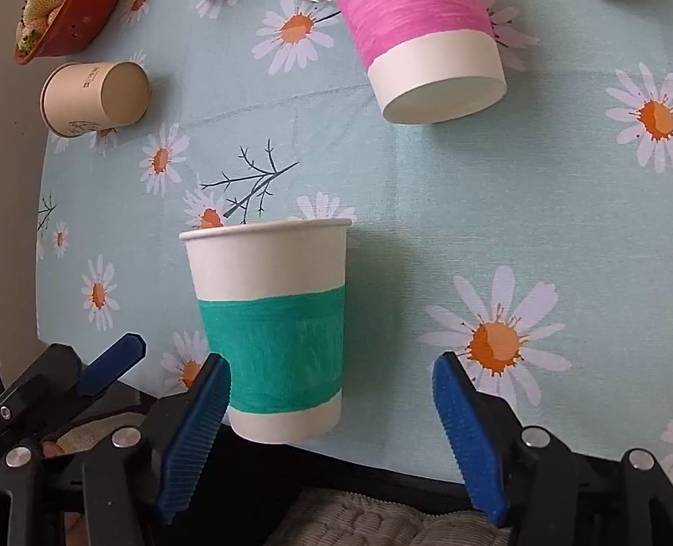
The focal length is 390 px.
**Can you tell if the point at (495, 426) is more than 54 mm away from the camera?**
yes

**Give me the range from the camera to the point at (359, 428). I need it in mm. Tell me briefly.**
The distance from the camera to the point at (359, 428) is 192 mm.

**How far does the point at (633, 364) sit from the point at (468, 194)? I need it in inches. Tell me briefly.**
As the crow flies, the point at (468, 194) to the point at (633, 364) is 4 in.

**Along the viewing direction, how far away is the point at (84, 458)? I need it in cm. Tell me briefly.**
The point at (84, 458) sits 6 cm from the camera.

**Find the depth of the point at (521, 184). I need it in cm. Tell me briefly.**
The range from the camera to the point at (521, 184) is 16 cm.

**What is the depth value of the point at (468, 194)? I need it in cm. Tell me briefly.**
Measured from the camera, the point at (468, 194) is 17 cm away.

